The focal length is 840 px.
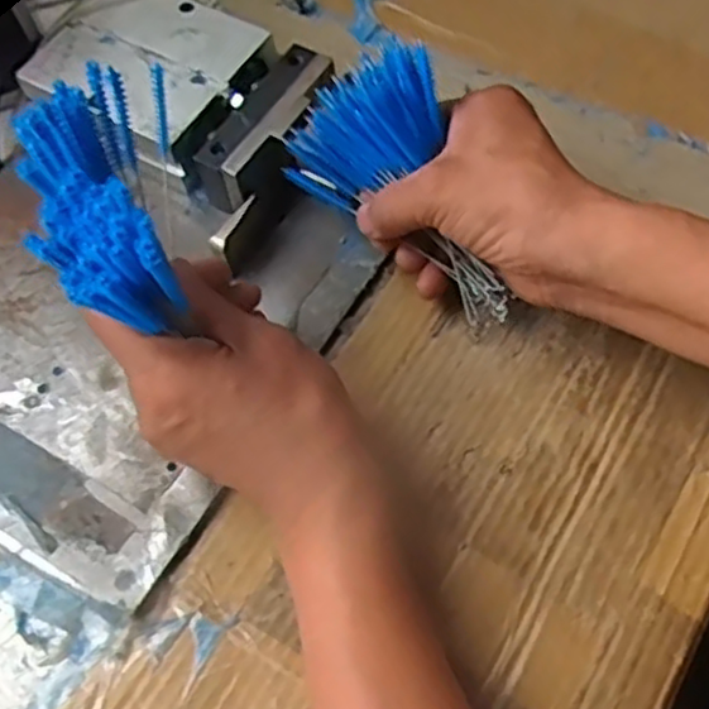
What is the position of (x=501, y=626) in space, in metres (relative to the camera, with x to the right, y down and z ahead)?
(0.064, 0.118, 0.358)

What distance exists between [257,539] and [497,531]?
0.111 meters

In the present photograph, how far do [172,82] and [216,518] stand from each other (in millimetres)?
241

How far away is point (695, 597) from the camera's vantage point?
36.0cm

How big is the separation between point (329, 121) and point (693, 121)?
22.0 centimetres

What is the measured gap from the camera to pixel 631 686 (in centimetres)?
34.4

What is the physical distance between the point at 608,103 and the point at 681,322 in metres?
0.208

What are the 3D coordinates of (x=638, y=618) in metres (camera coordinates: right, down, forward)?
(0.123, 0.115, 0.357)

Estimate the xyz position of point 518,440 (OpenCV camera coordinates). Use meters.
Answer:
(0.078, 0.041, 0.397)

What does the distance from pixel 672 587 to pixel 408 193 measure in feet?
0.692

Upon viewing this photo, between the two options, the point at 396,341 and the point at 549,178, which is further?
the point at 396,341

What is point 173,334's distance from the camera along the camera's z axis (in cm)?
33.4

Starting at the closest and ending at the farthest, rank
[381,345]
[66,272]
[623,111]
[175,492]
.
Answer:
[66,272]
[175,492]
[381,345]
[623,111]

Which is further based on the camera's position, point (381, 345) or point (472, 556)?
point (381, 345)

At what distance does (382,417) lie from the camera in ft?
1.322

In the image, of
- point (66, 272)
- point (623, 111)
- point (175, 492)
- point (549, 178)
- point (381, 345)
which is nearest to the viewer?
point (66, 272)

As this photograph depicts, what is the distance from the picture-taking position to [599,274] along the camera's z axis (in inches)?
13.64

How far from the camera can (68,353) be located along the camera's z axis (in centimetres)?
43.5

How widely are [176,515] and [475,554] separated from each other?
13.8 cm

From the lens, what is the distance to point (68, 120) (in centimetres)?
32.9

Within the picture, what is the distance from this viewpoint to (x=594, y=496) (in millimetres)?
383

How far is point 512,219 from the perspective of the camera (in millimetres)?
354

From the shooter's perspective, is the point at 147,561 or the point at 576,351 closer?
the point at 147,561
